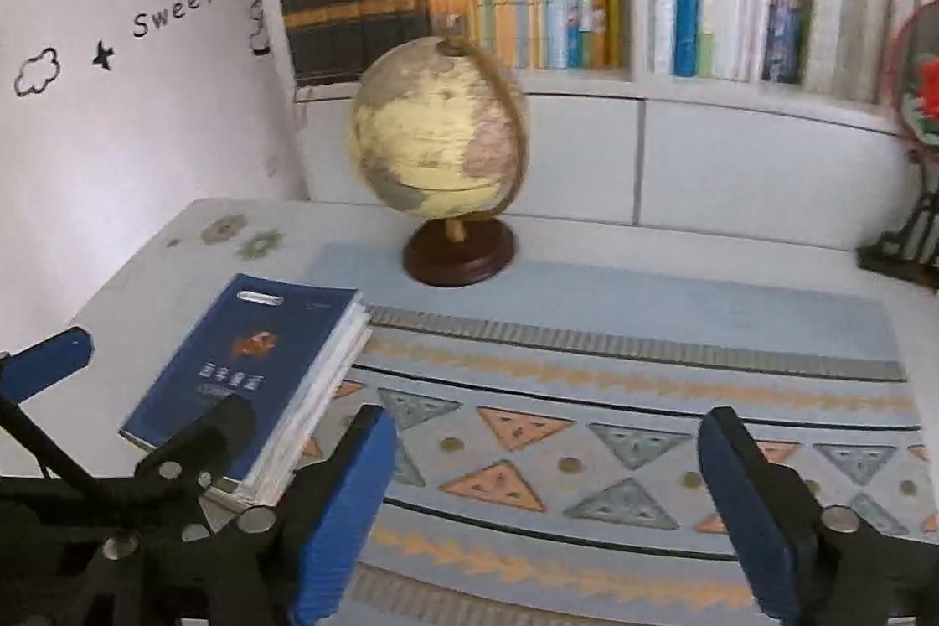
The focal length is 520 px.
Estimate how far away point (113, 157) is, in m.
1.21
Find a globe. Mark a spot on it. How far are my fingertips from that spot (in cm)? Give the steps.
Where the fingertips would meet: at (548, 423), depth ≈ 12.9 cm
Globe: at (436, 111), depth ≈ 43.2 cm
Forward = object depth - fingertip depth = 43.2 - 12.9 = 30.3 cm
Right of the fingertips ≈ -9.5 cm
Down from the fingertips ≈ -18.6 cm
Distance = √(forward² + right² + down²) = √(30.3² + (-9.5)² + (-18.6)²) = 36.8 cm
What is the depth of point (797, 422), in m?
0.41
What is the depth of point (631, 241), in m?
0.63
